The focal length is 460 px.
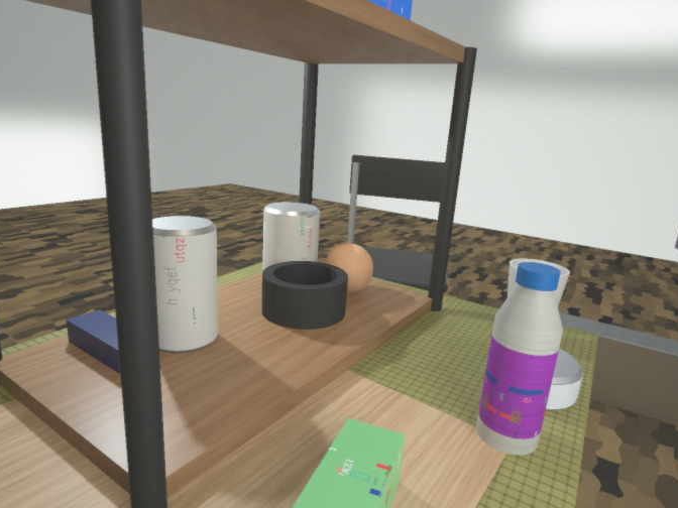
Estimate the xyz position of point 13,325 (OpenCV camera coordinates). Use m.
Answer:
(-1.457, 0.319, 2.093)

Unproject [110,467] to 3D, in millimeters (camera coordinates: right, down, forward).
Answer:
(-153, 143, 311)

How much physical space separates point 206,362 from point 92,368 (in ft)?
0.316

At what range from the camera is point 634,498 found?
4.273 ft

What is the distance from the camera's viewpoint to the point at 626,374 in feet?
5.551

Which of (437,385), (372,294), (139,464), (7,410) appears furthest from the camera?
(372,294)

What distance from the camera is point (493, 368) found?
1.165 ft

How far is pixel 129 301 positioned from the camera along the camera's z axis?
23.9 cm

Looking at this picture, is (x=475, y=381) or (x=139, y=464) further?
(x=475, y=381)

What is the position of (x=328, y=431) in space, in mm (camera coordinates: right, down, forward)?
(-8, 145, 372)

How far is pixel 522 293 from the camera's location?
0.338 m

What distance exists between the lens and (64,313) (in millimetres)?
2231

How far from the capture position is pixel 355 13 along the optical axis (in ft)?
1.153

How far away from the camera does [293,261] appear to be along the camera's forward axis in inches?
23.09

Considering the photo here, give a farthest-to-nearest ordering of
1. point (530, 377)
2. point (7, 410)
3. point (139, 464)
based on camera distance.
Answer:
point (7, 410)
point (530, 377)
point (139, 464)

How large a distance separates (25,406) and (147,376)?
0.205m

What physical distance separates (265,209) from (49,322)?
2.010 metres

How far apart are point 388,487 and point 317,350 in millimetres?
195

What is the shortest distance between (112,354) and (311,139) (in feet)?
1.378

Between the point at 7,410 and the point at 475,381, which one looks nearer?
the point at 7,410

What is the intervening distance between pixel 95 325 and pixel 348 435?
0.906ft

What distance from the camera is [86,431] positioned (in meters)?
0.332
